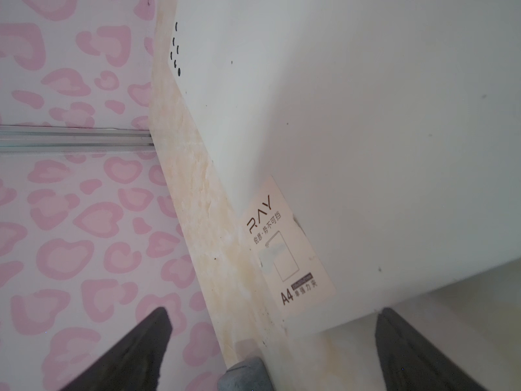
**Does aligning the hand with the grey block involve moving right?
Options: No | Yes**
No

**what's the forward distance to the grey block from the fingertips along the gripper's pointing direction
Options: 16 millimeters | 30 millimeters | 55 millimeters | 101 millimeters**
55 millimeters

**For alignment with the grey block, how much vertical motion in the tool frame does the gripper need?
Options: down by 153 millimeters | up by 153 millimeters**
down by 153 millimeters

